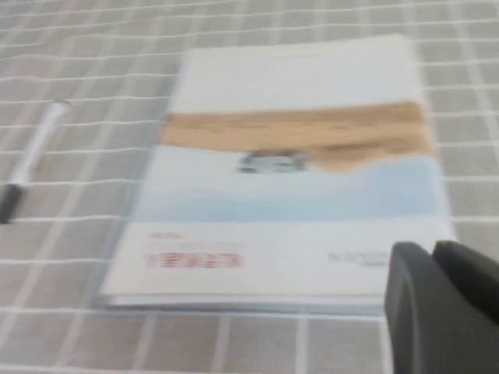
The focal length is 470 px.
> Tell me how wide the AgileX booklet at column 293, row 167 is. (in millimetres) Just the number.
216
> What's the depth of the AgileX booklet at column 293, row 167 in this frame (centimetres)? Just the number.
35.6
